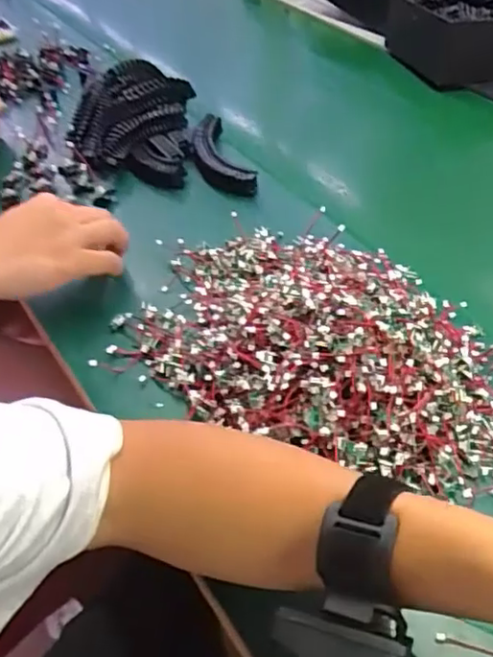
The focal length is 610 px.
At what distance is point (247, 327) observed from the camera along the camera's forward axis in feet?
1.51

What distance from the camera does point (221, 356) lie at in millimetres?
461

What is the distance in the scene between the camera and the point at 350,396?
42.6 centimetres

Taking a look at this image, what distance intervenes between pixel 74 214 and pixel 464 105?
0.65m

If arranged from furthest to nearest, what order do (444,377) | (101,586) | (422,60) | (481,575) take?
(422,60) > (101,586) > (444,377) > (481,575)

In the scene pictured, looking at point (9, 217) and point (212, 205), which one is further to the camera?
point (212, 205)

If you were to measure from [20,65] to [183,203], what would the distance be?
398 millimetres

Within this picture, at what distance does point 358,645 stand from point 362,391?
180 millimetres

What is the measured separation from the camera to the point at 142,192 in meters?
0.69

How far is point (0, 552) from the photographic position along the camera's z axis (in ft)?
0.99

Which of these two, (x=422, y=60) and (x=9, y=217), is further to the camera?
(x=422, y=60)

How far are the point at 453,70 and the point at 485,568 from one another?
974 mm

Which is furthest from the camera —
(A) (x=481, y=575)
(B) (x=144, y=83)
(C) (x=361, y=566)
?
(B) (x=144, y=83)

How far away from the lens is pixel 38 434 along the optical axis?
32.5 centimetres

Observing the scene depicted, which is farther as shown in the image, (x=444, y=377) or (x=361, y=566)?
(x=444, y=377)

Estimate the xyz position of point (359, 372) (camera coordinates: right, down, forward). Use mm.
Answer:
(78, 30, 419)

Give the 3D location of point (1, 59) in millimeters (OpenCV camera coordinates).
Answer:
(-341, -376, 878)

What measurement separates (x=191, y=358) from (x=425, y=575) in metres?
0.27

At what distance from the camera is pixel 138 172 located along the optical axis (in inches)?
27.63

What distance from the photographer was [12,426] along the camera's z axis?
1.065ft

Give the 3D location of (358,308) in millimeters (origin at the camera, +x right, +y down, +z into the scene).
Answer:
(79, -14, 431)

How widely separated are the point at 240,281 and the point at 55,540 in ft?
0.97

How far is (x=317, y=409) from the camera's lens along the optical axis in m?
0.42
